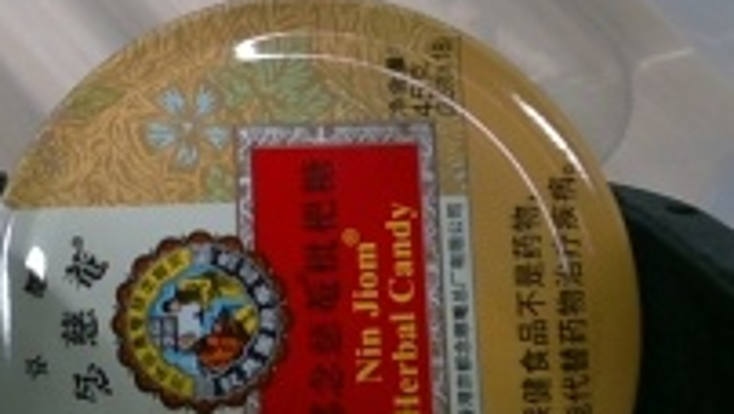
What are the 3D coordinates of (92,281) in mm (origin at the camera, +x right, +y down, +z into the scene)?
(-25, 7, 69)

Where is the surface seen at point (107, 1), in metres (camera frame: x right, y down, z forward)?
(-0.072, -0.057, 0.209)

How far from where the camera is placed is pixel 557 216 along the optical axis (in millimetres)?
78

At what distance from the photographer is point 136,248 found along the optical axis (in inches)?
2.74

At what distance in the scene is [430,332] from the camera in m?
0.075

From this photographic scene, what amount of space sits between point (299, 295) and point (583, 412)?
0.028 metres

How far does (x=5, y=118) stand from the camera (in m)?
0.201

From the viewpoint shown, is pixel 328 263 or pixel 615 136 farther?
pixel 615 136

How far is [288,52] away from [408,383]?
32 mm

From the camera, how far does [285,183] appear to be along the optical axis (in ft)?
0.239

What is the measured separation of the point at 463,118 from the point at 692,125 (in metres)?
0.187

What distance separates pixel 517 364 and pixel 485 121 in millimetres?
23

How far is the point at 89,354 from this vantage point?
0.068 m

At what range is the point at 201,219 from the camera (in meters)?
0.071

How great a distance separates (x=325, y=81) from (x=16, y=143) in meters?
0.156

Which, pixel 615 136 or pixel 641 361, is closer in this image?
pixel 641 361

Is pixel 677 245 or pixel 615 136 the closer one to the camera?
pixel 677 245

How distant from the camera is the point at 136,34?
211mm

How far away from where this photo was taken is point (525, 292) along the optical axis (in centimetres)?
7.7

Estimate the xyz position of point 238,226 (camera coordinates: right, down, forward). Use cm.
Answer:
(-1.2, 0.2, 7.2)
